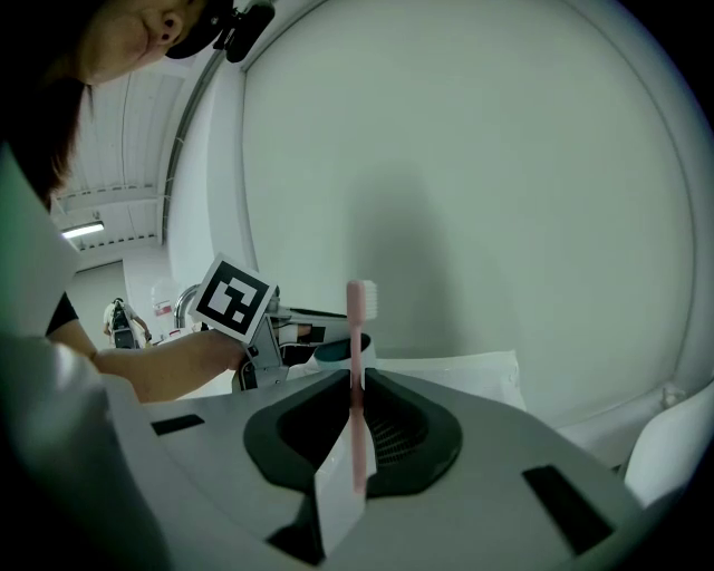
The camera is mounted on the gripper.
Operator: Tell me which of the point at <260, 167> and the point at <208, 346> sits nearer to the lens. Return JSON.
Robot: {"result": "point at <208, 346>"}
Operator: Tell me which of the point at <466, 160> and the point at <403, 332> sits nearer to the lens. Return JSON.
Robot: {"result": "point at <466, 160>"}
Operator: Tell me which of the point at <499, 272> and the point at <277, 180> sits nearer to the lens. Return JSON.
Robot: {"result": "point at <499, 272>"}
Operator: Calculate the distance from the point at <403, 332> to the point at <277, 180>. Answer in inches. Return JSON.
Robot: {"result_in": 24.4}
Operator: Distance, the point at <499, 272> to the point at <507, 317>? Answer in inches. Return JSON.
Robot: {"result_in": 3.7}
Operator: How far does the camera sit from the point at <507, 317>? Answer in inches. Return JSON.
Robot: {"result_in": 10.6}
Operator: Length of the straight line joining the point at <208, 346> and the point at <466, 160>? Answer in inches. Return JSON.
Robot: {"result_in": 19.6}
